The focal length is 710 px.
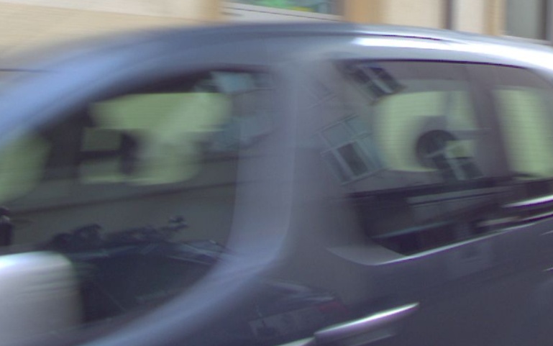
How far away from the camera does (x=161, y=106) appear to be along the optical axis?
1613 millimetres

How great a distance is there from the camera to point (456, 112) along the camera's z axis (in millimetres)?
2195

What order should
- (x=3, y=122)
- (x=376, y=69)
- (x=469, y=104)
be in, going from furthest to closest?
(x=469, y=104)
(x=376, y=69)
(x=3, y=122)

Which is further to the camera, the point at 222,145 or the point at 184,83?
the point at 222,145

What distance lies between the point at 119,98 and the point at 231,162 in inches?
69.6

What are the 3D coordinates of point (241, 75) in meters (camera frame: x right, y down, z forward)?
(-0.09, -0.23, 1.76)

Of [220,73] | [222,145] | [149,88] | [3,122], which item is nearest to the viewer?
[3,122]

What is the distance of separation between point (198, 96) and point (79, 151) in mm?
1367

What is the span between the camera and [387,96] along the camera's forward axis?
214 cm

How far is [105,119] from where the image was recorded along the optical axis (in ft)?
5.11

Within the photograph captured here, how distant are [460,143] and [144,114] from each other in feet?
4.45

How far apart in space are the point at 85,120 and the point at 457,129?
1.46 metres

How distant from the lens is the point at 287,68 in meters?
1.93

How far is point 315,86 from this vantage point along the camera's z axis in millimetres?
2002

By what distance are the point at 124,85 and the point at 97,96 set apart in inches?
3.2

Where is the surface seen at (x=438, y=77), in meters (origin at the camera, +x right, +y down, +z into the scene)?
(0.51, -0.29, 2.20)

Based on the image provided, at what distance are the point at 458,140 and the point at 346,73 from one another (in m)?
0.88

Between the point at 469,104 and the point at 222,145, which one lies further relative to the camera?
the point at 222,145

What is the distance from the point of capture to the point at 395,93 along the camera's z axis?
2156 mm

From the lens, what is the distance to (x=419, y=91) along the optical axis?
224 centimetres

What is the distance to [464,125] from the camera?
217 cm

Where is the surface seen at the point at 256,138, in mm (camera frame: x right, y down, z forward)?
(-85, -141, 2949)

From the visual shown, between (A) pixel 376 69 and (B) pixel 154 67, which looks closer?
(B) pixel 154 67
